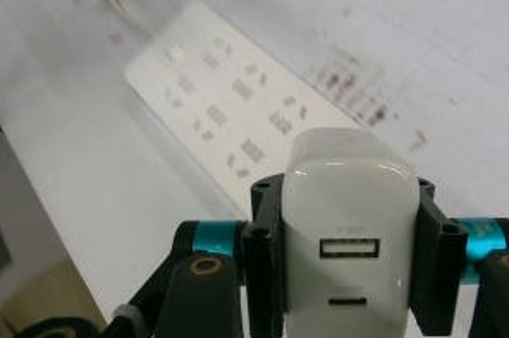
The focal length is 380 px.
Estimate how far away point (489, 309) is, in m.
0.07
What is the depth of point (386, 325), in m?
0.10
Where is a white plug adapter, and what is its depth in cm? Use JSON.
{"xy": [349, 184], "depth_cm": 8.8}
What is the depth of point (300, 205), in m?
0.09
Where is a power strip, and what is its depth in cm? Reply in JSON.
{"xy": [234, 107], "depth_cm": 25.2}
